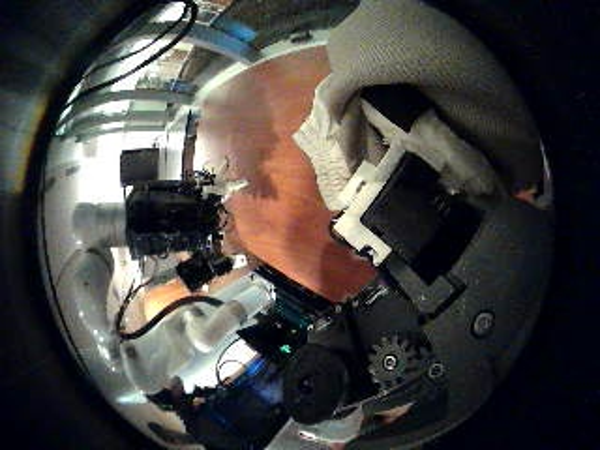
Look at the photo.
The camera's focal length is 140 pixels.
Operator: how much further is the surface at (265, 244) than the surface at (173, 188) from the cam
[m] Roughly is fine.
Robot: 0.18 meters.
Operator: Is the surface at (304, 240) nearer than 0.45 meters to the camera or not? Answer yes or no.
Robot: Yes.
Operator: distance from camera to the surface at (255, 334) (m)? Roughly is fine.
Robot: 0.46 meters.
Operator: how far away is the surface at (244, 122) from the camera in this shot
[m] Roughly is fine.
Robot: 0.35 meters.
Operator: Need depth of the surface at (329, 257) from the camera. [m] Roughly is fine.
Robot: 0.29 meters.
